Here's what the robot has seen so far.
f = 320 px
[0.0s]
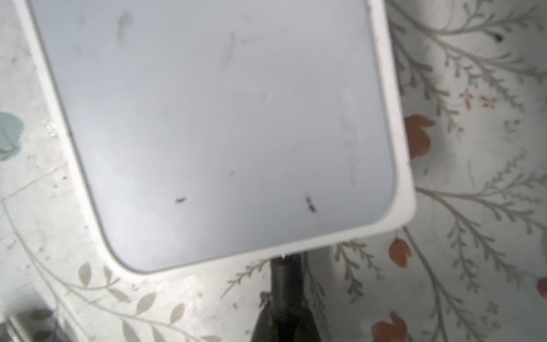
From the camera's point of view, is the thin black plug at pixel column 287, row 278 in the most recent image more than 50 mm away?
yes

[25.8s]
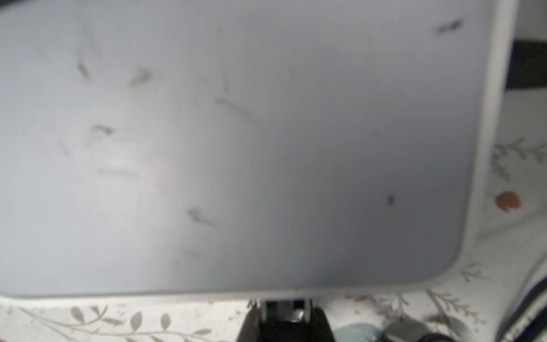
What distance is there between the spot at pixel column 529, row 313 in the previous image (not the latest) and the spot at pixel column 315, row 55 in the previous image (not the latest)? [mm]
approximately 96 mm

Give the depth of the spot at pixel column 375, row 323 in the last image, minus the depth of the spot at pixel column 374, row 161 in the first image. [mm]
40 mm

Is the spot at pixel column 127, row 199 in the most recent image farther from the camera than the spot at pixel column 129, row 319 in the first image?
no

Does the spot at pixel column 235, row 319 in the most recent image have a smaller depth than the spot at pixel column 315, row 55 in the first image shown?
no

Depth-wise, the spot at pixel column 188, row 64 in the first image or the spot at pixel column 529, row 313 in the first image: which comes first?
the spot at pixel column 188, row 64 in the first image

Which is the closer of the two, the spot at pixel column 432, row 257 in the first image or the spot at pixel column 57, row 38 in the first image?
the spot at pixel column 57, row 38 in the first image

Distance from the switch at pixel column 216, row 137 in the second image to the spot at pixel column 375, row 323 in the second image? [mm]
approximately 84 mm

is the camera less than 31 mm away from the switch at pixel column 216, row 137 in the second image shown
no

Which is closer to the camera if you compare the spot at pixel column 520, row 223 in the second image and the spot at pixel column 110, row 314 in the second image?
the spot at pixel column 520, row 223 in the second image

